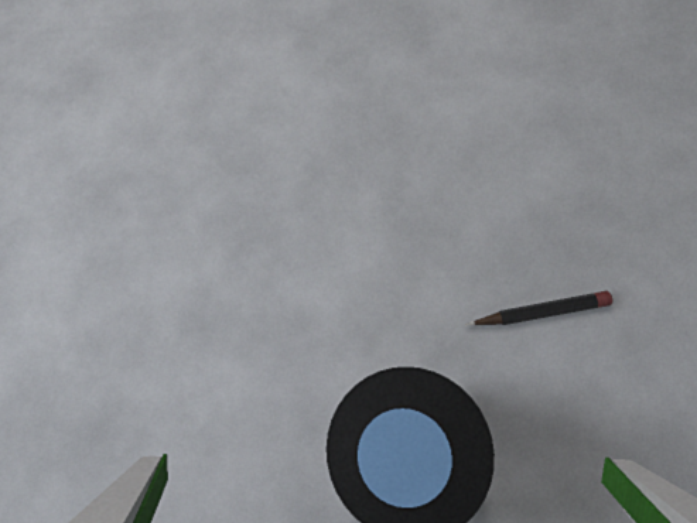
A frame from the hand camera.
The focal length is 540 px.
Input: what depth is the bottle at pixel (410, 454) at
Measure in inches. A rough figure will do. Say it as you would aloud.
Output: seven inches
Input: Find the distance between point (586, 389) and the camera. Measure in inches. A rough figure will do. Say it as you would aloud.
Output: thirteen inches
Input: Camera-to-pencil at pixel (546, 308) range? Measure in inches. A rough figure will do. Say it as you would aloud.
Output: thirteen inches
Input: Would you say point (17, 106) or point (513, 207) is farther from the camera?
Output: point (17, 106)
